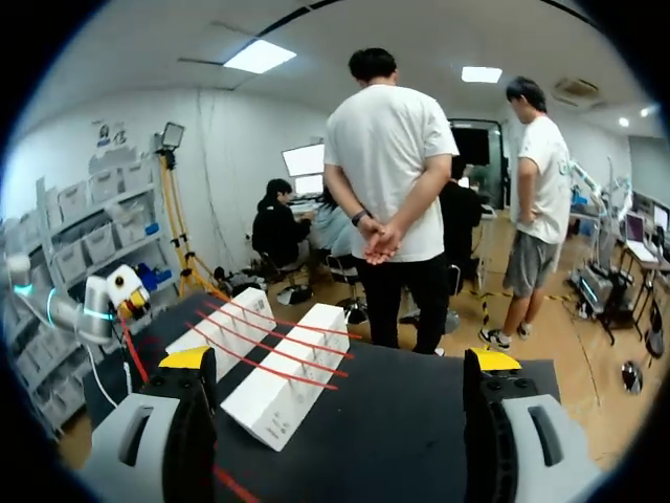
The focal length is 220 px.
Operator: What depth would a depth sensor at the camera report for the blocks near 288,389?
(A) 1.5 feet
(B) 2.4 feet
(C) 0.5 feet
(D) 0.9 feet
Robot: D
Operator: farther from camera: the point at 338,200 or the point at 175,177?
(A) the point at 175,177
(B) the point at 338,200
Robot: A
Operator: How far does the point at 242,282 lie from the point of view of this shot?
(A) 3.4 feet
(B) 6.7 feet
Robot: B
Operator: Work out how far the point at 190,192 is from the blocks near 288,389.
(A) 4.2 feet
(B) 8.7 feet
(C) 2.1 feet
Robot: B
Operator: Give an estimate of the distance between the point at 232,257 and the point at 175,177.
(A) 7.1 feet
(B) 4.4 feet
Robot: B
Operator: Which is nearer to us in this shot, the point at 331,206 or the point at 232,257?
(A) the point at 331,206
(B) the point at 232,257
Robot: A
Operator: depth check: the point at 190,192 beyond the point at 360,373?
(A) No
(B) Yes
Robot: B
